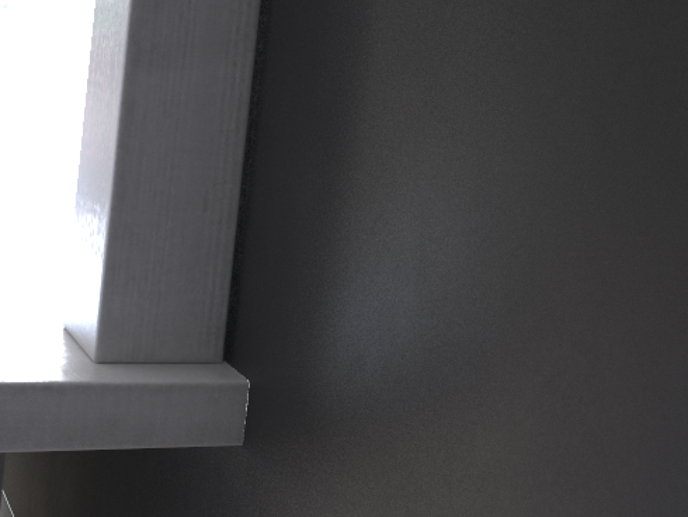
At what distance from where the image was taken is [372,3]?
1047 millimetres

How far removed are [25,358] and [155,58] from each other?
0.33 m

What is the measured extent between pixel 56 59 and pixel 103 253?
5.60ft

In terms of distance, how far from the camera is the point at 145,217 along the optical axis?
4.25ft

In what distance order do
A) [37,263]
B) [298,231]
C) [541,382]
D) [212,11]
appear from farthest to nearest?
[37,263] → [212,11] → [298,231] → [541,382]

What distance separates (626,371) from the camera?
2.27ft

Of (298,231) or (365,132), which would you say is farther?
(298,231)

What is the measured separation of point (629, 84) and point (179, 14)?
678mm

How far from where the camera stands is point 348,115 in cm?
108

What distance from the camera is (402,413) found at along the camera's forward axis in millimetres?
957

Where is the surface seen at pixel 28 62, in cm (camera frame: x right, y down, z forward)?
(-59, -37, 240)

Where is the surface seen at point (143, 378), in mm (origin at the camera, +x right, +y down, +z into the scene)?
(-193, 116, 1258)

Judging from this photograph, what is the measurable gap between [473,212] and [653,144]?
0.21 meters

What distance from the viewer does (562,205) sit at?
2.50 ft

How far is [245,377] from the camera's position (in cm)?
130

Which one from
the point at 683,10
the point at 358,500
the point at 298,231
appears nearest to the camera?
the point at 683,10

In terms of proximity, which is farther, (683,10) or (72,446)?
(72,446)

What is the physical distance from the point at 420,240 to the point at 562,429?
24 cm

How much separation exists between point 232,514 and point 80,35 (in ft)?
6.00

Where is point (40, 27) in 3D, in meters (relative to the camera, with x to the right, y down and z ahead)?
(-0.68, -0.52, 2.86)

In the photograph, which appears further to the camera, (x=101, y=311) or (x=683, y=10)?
(x=101, y=311)

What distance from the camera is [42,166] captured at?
2.92m

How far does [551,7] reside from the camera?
782 millimetres
